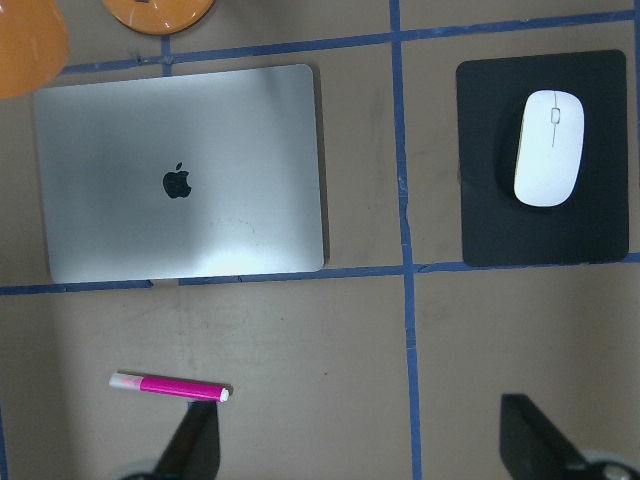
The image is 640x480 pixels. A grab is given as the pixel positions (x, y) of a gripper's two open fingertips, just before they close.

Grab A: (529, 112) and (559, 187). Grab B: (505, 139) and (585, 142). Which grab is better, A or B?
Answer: B

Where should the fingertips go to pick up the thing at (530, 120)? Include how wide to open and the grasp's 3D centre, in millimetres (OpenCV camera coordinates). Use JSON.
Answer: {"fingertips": [[503, 146], [585, 154]], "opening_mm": 80, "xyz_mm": [222, -90, 463]}

